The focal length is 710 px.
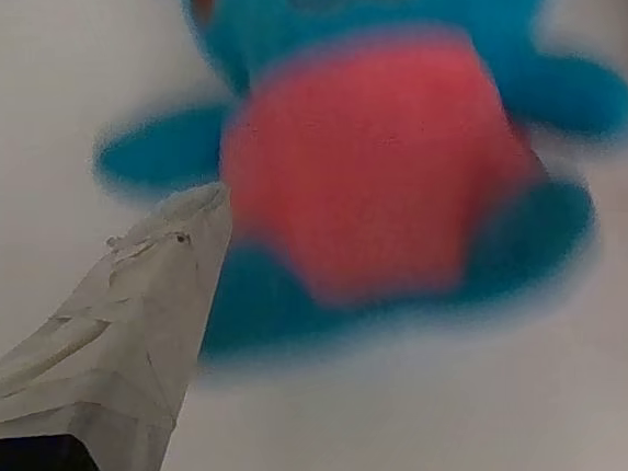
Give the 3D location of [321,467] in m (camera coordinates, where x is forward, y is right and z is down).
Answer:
(0.219, 0.003, 0.071)

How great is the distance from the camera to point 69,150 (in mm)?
267

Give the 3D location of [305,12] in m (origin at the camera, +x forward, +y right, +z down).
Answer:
(0.215, -0.002, -0.066)

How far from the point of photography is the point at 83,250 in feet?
0.829

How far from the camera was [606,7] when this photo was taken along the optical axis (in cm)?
27.4

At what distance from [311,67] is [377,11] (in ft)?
0.085

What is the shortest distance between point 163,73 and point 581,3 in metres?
0.166

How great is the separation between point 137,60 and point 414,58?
0.121 m

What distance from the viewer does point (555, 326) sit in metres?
0.227

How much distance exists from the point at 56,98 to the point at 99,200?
4.6cm

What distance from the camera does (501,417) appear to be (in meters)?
0.218

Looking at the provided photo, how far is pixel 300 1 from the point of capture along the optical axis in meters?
0.216

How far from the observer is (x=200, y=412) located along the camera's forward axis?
230mm

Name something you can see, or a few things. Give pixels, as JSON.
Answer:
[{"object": "blue plush toy", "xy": [380, 137]}]

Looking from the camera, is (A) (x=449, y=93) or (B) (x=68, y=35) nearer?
(A) (x=449, y=93)

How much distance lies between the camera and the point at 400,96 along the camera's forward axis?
203 millimetres
